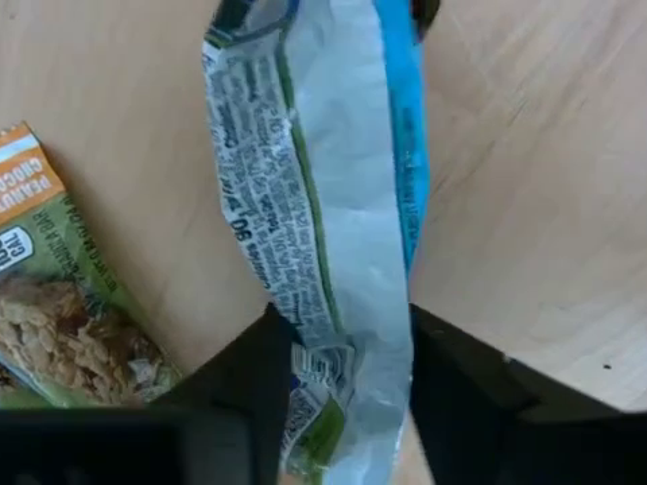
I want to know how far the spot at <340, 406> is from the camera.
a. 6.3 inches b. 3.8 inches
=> b
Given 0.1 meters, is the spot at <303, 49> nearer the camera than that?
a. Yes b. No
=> a
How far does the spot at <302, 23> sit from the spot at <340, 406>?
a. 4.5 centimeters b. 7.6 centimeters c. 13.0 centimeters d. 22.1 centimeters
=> b
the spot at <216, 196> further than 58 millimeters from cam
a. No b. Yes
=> b
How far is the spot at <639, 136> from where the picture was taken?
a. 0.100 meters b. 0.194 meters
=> a
